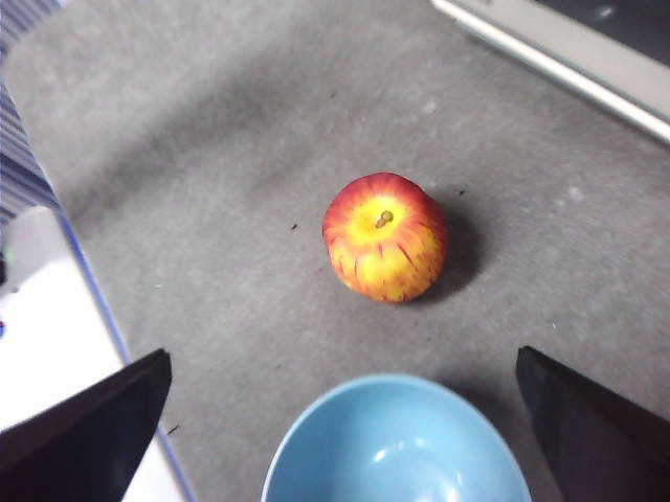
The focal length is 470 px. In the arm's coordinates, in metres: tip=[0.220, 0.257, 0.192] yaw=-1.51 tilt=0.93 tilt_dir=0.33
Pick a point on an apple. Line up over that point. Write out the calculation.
Apple: at (384, 237)
Going straight down, the gripper lands at: (440, 442)
Gap right in the image ≈ -0.011 m
Gap up in the image ≈ 0.096 m
Image right, in the arm's axes = (cos(yaw), sin(yaw)) = (cos(-1.51), sin(-1.51)) = (0.061, -0.998)
Image up, in the arm's axes = (-sin(yaw), cos(yaw)) = (0.998, 0.061)
Move = gap right × image right + gap up × image up = -0.011 × (0.061, -0.998) + 0.096 × (0.998, 0.061) = (0.095, 0.017) m
Goal = tip + move = (0.220, 0.257) + (0.095, 0.017) = (0.315, 0.274) m
Length of the move = √(0.095² + 0.017²) = 0.097 m
Lined up before the move (within 0.02 m)? 0.097 ≥ 0.02, so no
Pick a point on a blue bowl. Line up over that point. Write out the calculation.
Blue bowl: at (397, 445)
Going straight down, the gripper lands at: (440, 442)
Gap right in the image ≈ -0.024 m
Gap up in the image ≈ 0.000 m
Image right, in the arm's axes = (cos(yaw), sin(yaw)) = (cos(-1.51), sin(-1.51)) = (0.061, -0.998)
Image up, in the arm's axes = (-sin(yaw), cos(yaw)) = (0.998, 0.061)
Move = gap right × image right + gap up × image up = -0.024 × (0.061, -0.998) + 0.000 × (0.998, 0.061) = (-0.001, 0.024) m
Goal = tip + move = (0.220, 0.257) + (-0.001, 0.024) = (0.219, 0.281) m
Length of the move = √((-0.001)² + 0.024²) = 0.024 m
Lined up before the move (within 0.02 m)? 0.024 ≥ 0.02, so no
